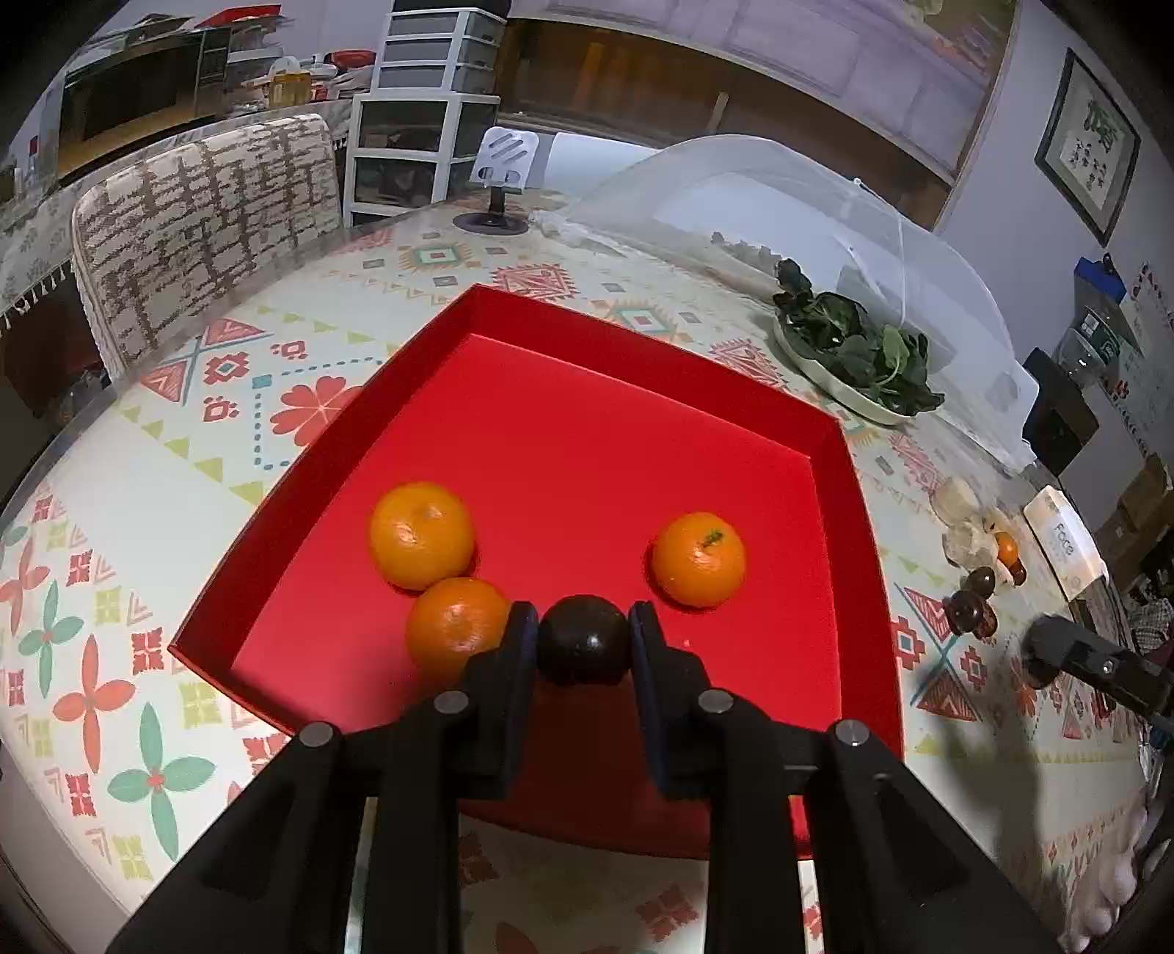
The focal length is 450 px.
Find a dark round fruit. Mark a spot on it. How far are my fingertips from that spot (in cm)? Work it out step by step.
Where the fingertips would meet: at (582, 615), depth ≈ 13.1 cm
Dark round fruit: at (584, 641), depth ≈ 11.3 cm
Forward = object depth - fingertip depth = 11.3 - 13.1 = -1.8 cm
Right of the fingertips ≈ 0.0 cm
Down from the fingertips ≈ 0.2 cm
Distance = sqrt(forward^2 + right^2 + down^2) = sqrt((-1.8)^2 + 0.0^2 + 0.2^2) = 1.8 cm
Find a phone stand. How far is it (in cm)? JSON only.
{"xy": [500, 191], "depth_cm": 37.4}
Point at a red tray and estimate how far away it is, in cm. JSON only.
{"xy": [588, 412], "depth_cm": 23.5}
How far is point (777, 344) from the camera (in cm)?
38.6
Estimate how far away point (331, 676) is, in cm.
12.1
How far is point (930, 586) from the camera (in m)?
0.226
